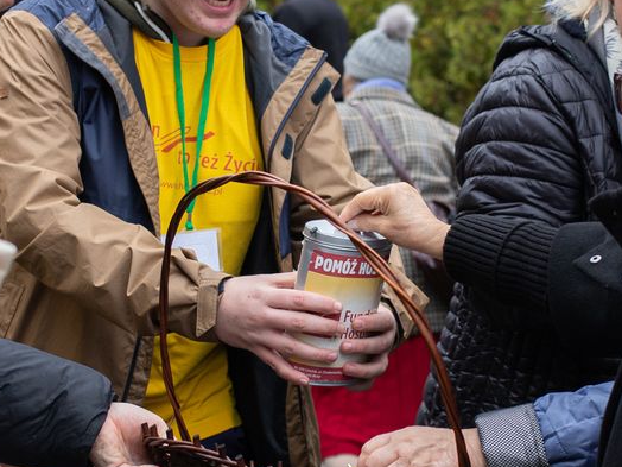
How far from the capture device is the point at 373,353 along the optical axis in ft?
7.38

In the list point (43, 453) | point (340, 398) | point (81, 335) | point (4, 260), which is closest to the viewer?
point (4, 260)

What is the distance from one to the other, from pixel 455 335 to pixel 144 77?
85 cm

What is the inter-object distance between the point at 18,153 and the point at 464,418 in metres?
1.06

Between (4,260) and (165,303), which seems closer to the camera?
(4,260)

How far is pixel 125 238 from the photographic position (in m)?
2.38

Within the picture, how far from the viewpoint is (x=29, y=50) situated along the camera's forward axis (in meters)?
2.49

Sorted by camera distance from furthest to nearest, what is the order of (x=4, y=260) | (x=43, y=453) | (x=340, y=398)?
(x=340, y=398), (x=43, y=453), (x=4, y=260)

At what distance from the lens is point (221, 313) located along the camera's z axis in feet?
7.71

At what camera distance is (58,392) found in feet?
7.16

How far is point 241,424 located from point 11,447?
2.30 ft

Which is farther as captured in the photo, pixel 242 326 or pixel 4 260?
pixel 242 326

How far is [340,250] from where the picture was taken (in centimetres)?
215

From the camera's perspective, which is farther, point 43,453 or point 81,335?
point 81,335

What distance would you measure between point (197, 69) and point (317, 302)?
0.77 m

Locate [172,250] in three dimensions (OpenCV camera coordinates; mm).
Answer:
(-258, 31, 2388)

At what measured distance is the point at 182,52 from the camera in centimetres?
270

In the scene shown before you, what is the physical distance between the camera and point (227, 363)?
2.78 m

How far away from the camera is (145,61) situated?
266 cm

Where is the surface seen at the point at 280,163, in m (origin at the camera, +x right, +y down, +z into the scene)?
(-0.06, -0.15, 2.68)

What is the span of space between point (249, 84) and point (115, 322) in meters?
0.65

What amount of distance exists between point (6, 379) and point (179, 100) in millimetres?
762

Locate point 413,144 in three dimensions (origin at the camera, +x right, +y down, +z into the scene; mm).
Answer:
(428, -371, 5305)
